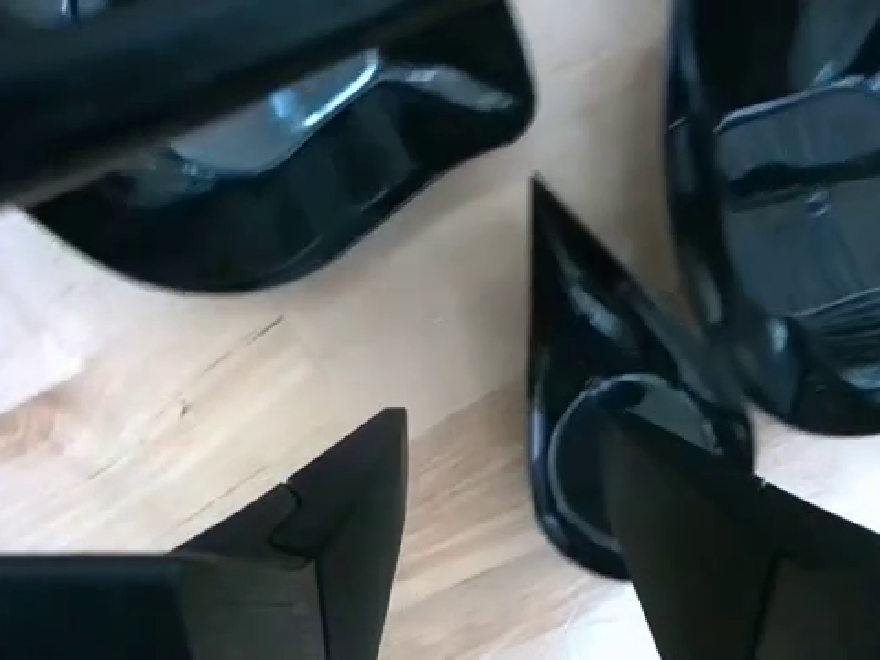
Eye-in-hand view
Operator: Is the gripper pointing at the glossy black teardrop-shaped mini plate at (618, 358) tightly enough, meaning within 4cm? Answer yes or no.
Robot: Yes
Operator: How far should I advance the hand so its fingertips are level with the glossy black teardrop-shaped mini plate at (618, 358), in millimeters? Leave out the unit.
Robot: 14
